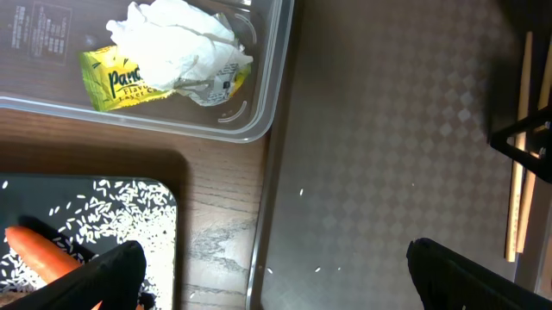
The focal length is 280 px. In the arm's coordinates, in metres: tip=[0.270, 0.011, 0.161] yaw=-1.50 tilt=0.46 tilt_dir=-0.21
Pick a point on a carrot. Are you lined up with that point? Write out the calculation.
Carrot: at (39, 250)
Where the gripper would land: (252, 187)
Error right in the picture ≈ -0.176 m
Error up in the picture ≈ -0.049 m
Picture right, in the arm's axes = (cos(yaw), sin(yaw)) = (cos(-1.50), sin(-1.50)) = (0.071, -0.997)
Picture up, in the arm's axes = (-sin(yaw), cos(yaw)) = (0.997, 0.071)
Move = error right × picture right + error up × picture up = -0.176 × (0.071, -0.997) + (-0.049) × (0.997, 0.071) = (-0.061, 0.172) m
Goal = tip + move = (0.270, 0.011) + (-0.061, 0.172) = (0.209, 0.183) m
Length of the move = √((-0.061)² + 0.172²) = 0.182 m
Lined up (within 0.02 m)? 0.182 ≥ 0.02, so no
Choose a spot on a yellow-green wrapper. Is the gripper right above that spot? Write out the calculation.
Yellow-green wrapper: at (116, 79)
Where the gripper would land: (252, 187)
Error right in the picture ≈ -0.116 m
Error up in the picture ≈ 0.093 m
Picture right, in the arm's axes = (cos(yaw), sin(yaw)) = (cos(-1.50), sin(-1.50)) = (0.071, -0.997)
Picture up, in the arm's axes = (-sin(yaw), cos(yaw)) = (0.997, 0.071)
Move = error right × picture right + error up × picture up = -0.116 × (0.071, -0.997) + 0.093 × (0.997, 0.071) = (0.084, 0.122) m
Goal = tip + move = (0.270, 0.011) + (0.084, 0.122) = (0.354, 0.133) m
Length of the move = √(0.084² + 0.122²) = 0.148 m
Lined up (within 0.02 m)? 0.148 ≥ 0.02, so no
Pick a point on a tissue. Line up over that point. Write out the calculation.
Tissue: at (186, 43)
Where the gripper would land: (252, 187)
Error right in the picture ≈ -0.053 m
Error up in the picture ≈ 0.116 m
Picture right, in the arm's axes = (cos(yaw), sin(yaw)) = (cos(-1.50), sin(-1.50)) = (0.071, -0.997)
Picture up, in the arm's axes = (-sin(yaw), cos(yaw)) = (0.997, 0.071)
Move = error right × picture right + error up × picture up = -0.053 × (0.071, -0.997) + 0.116 × (0.997, 0.071) = (0.112, 0.061) m
Goal = tip + move = (0.270, 0.011) + (0.112, 0.061) = (0.382, 0.072) m
Length of the move = √(0.112² + 0.061²) = 0.128 m
Lined up before moving (within 0.02 m)? 0.128 ≥ 0.02, so no
